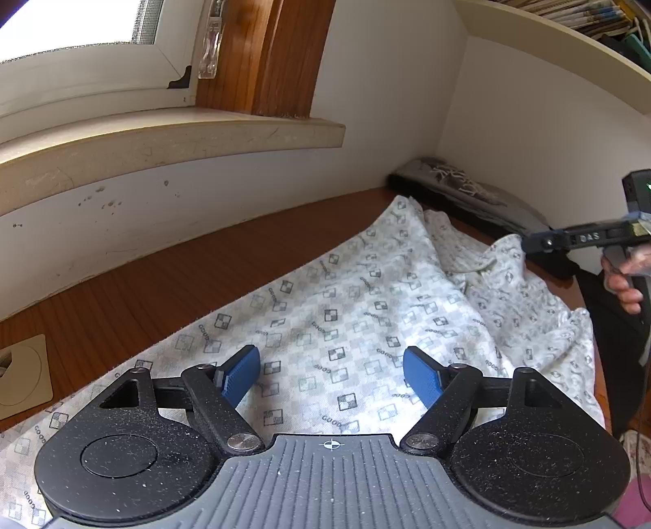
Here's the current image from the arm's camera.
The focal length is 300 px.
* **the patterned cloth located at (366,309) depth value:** 19.8 cm
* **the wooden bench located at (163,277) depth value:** 21.0 cm
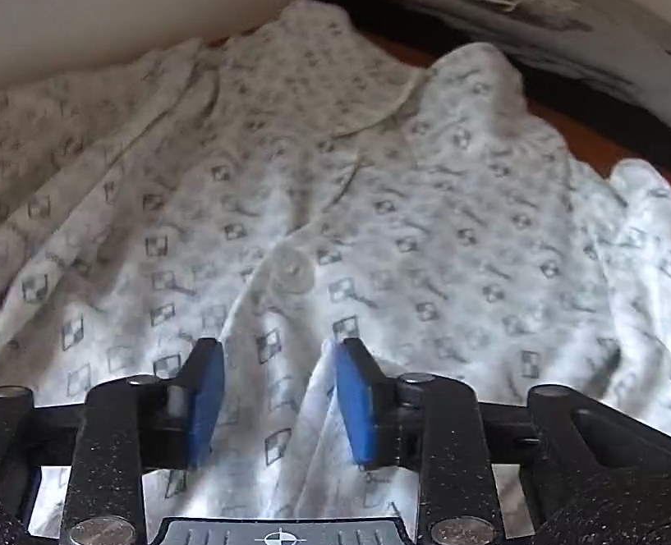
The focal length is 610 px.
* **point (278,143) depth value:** 30.2 cm
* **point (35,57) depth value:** 27.4 cm
